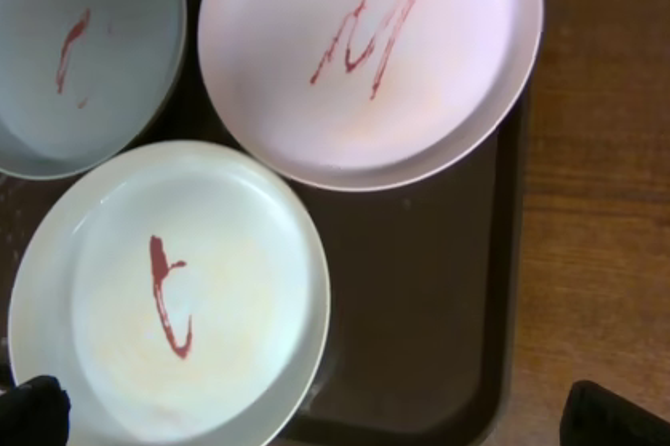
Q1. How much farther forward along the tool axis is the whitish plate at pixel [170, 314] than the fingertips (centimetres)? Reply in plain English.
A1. Depth-wise, along the approach, the whitish plate at pixel [170, 314] lies in front of the fingers by 17.7 centimetres.

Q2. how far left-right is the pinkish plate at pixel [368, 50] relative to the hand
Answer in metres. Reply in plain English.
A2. Relative to the jaws, the side-to-side position of the pinkish plate at pixel [368, 50] is 0.031 metres to the right.

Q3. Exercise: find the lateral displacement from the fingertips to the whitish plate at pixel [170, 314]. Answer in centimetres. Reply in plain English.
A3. For the fingers to line up with the whitish plate at pixel [170, 314], the hand should shift 8.3 centimetres to the left.

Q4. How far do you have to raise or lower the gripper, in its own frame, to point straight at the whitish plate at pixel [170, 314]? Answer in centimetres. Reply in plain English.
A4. The TCP, moving up or down in the gripper's own frame to center on the whitish plate at pixel [170, 314], needs to go 10.6 centimetres down.

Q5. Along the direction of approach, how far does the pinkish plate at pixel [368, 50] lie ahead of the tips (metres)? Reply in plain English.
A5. The axial distance from the jaws to the pinkish plate at pixel [368, 50] is 0.240 metres.

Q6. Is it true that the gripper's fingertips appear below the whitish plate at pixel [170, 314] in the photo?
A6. Yes.

